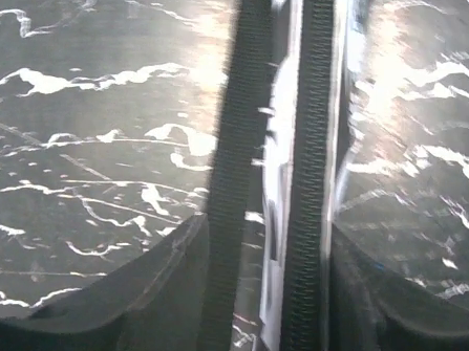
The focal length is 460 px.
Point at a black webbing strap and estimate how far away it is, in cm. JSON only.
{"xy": [251, 70], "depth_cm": 29.0}
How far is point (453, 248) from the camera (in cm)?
30.2
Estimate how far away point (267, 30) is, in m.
0.287
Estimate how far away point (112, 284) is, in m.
0.091
